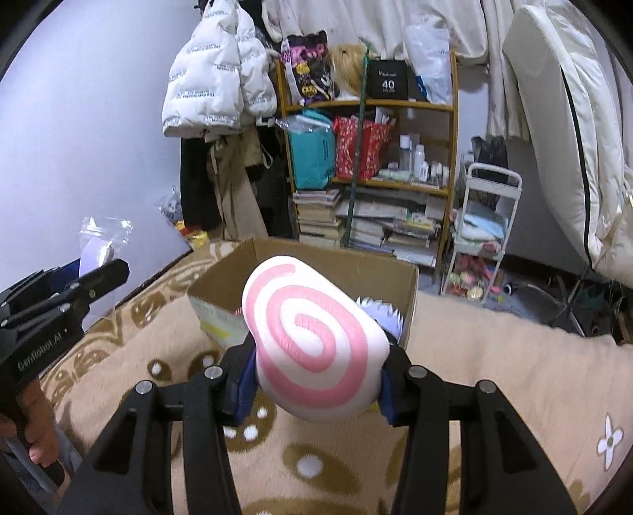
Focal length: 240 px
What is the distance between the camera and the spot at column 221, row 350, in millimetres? 306 mm.
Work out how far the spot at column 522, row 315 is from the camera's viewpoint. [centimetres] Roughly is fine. 76 cm.
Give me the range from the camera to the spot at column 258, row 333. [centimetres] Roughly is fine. 10 cm.
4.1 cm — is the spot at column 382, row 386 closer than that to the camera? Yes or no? No.
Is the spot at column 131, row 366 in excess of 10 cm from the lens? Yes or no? Yes.
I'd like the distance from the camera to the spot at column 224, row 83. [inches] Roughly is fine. 25 in.
